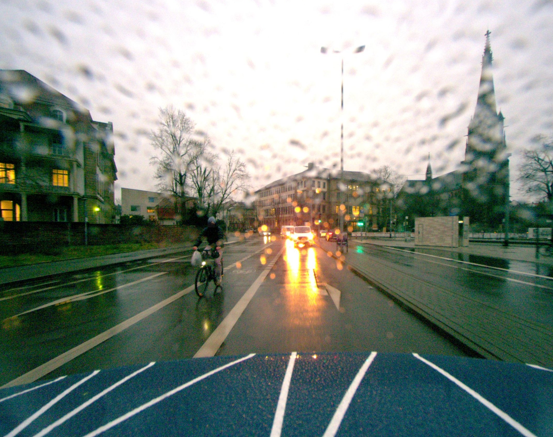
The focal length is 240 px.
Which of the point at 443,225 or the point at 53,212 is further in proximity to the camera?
the point at 53,212

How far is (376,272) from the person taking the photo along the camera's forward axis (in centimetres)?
799

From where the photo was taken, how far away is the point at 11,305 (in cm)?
620

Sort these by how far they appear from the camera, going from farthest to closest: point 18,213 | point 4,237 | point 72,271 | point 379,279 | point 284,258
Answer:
point 18,213, point 4,237, point 284,258, point 72,271, point 379,279

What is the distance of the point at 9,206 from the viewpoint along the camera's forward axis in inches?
1394

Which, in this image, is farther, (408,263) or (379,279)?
(408,263)

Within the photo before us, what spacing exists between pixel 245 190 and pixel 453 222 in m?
29.2

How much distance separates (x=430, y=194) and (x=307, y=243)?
65.1 metres

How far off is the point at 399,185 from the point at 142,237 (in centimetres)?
6012

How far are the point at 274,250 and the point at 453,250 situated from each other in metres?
13.8

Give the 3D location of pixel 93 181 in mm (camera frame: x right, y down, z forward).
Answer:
(-25610, -5129, 36123)

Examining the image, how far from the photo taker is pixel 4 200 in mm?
32041

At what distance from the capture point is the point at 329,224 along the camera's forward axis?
250 feet

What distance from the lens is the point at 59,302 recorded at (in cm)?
621

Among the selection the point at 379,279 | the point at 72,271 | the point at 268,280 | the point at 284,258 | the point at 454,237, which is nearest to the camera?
the point at 379,279

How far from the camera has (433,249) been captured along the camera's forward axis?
58.9ft

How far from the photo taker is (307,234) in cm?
2286

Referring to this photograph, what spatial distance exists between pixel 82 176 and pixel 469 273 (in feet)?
145

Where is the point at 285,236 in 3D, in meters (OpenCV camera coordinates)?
(1.97, 3.50, 46.27)

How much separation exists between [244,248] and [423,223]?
1735cm

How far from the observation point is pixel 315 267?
10.1 meters

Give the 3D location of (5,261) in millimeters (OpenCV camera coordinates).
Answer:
(-12605, 2084, 12074)
